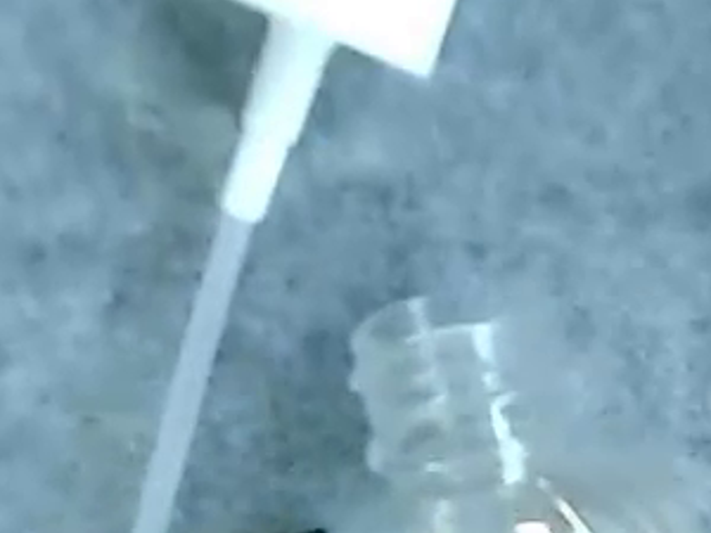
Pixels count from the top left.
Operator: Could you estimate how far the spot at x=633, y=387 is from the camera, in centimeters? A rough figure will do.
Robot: Roughly 12 cm.
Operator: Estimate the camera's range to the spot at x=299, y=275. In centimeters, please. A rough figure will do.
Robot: Looks like 11 cm.
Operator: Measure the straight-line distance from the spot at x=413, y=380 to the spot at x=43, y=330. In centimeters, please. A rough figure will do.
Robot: 4 cm
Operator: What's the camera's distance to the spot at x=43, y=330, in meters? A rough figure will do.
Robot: It's 0.11 m away.
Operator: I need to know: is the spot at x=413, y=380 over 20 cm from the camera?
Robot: No
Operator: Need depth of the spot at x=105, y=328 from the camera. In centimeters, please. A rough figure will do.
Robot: About 11 cm.
